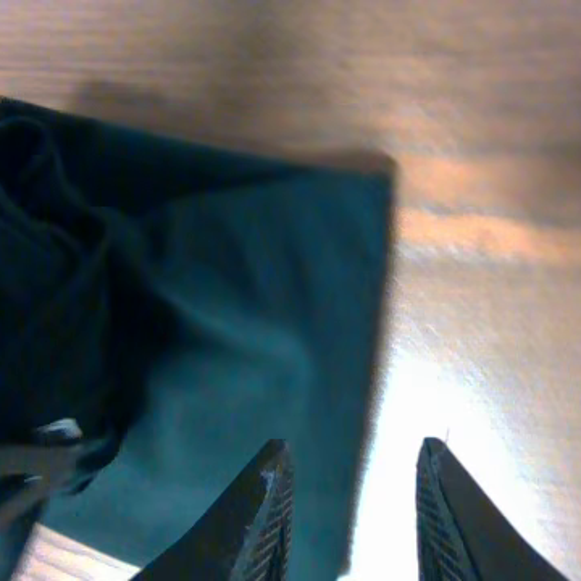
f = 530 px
> Which way is the cloth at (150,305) from the gripper, left or right? Reply in plain English.
The lateral correction needed for the cloth is to the left.
> How far ahead of the fingertips, in the direction they point, is the cloth? Reply in plain English.
The approach-axis offset between the TCP and the cloth is 5.6 inches.
